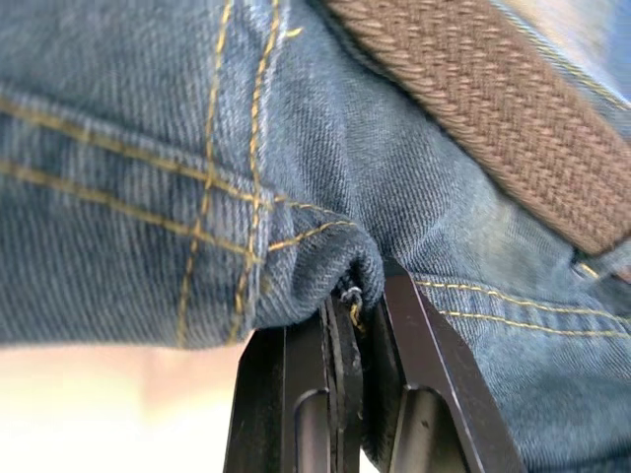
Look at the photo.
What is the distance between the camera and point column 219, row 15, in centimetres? 6.1 centimetres.
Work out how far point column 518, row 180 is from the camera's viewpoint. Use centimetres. 10.6 centimetres.
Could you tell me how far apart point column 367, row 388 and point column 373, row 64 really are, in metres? 0.070 metres.
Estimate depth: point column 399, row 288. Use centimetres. 7.2 centimetres.
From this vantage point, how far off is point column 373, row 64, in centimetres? 8.9 centimetres.
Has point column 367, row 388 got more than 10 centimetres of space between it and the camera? No.
